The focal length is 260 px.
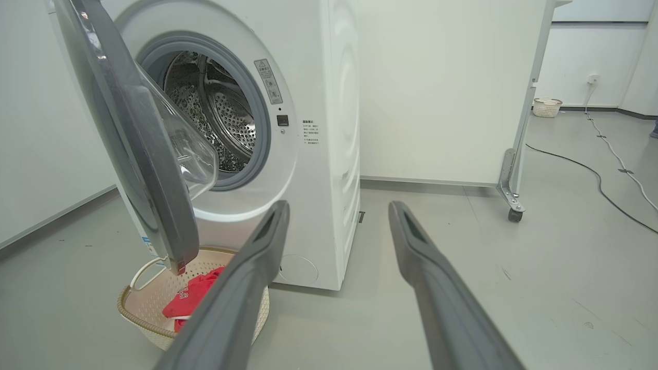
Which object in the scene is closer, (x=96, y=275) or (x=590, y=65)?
(x=96, y=275)

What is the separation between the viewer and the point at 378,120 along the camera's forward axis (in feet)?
3.464

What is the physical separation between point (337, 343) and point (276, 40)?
1.981 feet

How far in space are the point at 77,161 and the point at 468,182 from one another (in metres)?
1.691

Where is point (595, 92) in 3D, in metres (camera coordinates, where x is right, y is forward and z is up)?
(3.044, 2.868, 1.068)

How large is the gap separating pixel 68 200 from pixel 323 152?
4.049 ft

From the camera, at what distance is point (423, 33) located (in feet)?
2.958

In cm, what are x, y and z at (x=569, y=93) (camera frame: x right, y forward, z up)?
(280.1, 296.1, 107.3)

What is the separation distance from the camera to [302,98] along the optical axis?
0.465 meters

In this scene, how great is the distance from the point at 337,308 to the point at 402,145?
70.6 centimetres

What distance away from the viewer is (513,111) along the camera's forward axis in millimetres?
913

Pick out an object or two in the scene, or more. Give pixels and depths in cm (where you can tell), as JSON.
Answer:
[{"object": "door", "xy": [153, 195], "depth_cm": 28.0}, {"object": "steel drum", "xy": [216, 118]}]

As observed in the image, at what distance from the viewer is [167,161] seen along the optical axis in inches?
10.94

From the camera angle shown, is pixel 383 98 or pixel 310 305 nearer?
pixel 310 305

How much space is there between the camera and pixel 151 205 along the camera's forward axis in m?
0.287

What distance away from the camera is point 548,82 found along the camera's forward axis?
299.9 centimetres

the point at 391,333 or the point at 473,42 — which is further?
the point at 473,42

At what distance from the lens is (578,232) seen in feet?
2.721
